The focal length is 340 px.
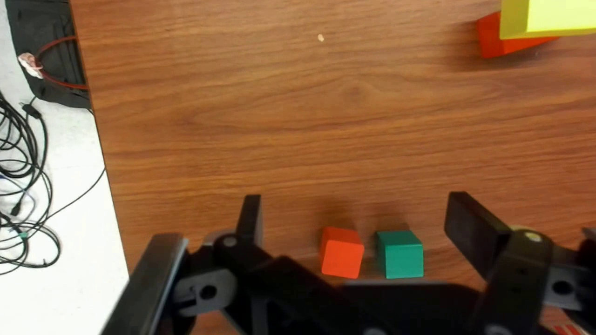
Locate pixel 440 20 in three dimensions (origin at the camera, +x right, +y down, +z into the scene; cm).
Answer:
(10.9, -11.5, 26.5)

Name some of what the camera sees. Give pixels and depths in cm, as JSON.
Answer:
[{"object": "orange block", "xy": [342, 258], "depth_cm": 26.5}, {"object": "floor", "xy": [79, 279], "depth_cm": 116.3}, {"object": "green cube", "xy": [404, 261], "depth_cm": 26.8}, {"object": "pale fleck", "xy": [320, 37], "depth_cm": 26.7}]

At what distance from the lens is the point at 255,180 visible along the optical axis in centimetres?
28.7

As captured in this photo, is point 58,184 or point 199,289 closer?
point 199,289

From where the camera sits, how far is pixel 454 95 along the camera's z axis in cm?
27.4

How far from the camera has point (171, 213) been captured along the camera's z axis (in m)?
0.294

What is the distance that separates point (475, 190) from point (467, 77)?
0.094 metres

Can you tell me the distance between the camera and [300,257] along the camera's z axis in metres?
0.301

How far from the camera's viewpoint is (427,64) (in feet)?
0.886

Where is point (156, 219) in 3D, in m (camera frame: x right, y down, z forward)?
(-0.123, 0.044, 0.295)

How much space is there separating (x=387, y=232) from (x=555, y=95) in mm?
173

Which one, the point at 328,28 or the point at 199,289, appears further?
the point at 328,28

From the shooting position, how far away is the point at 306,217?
294 mm

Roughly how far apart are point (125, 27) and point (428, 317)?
0.288 meters

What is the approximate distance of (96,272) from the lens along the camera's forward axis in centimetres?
115.8

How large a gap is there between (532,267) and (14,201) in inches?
54.86

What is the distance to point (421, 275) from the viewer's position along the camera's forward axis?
0.884 feet

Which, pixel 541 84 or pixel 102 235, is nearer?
pixel 541 84
